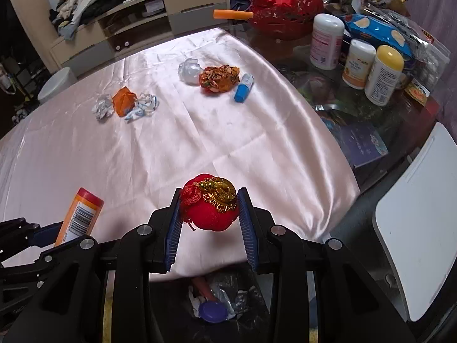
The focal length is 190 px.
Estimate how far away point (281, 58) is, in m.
0.357
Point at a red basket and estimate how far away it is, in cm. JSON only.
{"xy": [285, 15], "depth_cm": 31.1}
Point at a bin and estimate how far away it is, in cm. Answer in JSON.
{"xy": [219, 302], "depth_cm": 38.0}
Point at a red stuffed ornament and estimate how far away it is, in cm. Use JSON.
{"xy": [210, 208], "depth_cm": 10.3}
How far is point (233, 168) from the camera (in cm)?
21.9
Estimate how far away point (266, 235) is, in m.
0.078
